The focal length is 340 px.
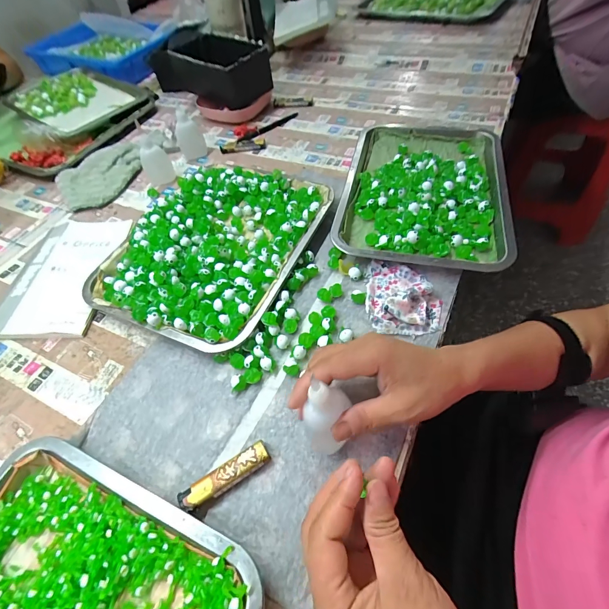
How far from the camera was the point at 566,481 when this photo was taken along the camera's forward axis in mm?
287

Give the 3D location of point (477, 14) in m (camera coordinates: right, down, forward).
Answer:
(0.327, -0.548, 0.646)

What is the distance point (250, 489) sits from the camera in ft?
0.94

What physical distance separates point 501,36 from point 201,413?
823 mm

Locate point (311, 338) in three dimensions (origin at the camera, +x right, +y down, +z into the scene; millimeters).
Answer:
(7, 36, 361)

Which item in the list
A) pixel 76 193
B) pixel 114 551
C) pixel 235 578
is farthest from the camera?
pixel 76 193

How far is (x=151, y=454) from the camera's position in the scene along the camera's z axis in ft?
1.03

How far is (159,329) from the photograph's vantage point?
0.38m

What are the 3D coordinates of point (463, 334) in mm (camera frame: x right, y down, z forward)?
(494, 93, 1062)

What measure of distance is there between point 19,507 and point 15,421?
0.10 metres

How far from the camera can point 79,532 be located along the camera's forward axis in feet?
0.88

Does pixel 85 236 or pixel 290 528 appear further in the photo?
pixel 85 236

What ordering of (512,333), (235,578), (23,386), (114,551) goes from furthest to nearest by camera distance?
1. (23,386)
2. (512,333)
3. (114,551)
4. (235,578)

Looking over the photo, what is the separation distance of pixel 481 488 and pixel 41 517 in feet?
1.32

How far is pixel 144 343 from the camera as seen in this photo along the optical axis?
1.284 ft

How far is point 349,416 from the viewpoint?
0.26 m

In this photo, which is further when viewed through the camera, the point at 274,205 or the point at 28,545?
the point at 274,205

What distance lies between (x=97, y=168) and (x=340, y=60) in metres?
0.49

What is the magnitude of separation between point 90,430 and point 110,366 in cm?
7.0

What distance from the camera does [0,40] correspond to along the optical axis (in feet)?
4.35

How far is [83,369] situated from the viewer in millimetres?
378

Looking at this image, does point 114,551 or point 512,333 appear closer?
point 114,551

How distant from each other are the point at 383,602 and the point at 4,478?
32.9 cm
